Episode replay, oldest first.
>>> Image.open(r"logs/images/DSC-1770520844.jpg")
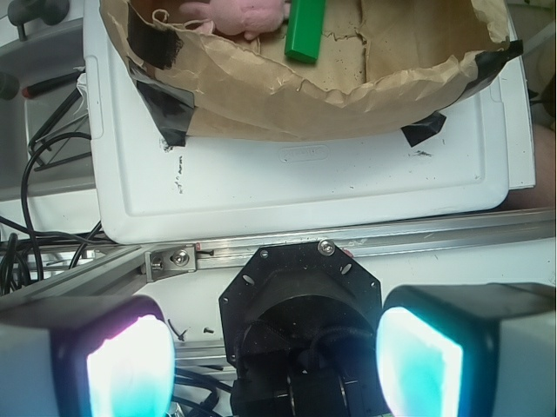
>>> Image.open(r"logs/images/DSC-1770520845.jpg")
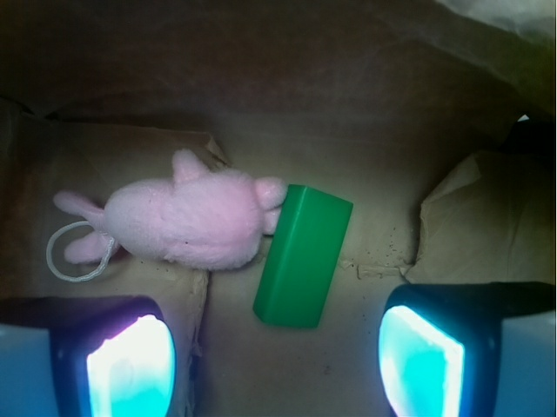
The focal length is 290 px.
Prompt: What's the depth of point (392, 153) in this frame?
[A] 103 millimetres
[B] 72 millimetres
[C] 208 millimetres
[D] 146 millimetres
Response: D

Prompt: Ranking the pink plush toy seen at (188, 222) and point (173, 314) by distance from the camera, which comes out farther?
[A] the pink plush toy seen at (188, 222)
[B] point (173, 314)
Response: B

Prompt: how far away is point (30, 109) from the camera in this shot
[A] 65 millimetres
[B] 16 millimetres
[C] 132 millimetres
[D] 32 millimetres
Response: C

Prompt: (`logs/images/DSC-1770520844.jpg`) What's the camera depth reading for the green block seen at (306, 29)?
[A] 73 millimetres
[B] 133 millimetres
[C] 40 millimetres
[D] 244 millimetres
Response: D

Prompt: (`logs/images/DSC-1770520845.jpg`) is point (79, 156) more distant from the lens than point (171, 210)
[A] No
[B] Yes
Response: B

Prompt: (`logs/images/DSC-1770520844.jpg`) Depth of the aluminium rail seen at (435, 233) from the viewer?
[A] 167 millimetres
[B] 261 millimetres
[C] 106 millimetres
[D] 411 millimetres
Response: B

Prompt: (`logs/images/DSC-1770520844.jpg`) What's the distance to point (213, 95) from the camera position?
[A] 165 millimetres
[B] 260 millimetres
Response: A

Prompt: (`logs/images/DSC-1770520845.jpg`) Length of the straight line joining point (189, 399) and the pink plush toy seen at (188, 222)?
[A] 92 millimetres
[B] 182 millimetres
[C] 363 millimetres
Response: A

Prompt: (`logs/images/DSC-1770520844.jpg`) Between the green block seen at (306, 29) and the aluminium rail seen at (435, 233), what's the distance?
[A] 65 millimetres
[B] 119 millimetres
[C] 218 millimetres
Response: C

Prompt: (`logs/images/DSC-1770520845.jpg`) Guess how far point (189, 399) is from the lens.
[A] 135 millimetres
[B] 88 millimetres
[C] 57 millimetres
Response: A

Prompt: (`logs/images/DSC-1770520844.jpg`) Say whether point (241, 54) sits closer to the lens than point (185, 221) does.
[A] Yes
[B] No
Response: A

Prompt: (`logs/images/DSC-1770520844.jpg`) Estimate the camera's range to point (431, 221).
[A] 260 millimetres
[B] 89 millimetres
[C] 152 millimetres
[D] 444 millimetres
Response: A

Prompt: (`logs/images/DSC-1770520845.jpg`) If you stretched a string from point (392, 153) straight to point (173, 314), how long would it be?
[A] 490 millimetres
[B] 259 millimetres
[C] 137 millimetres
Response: C

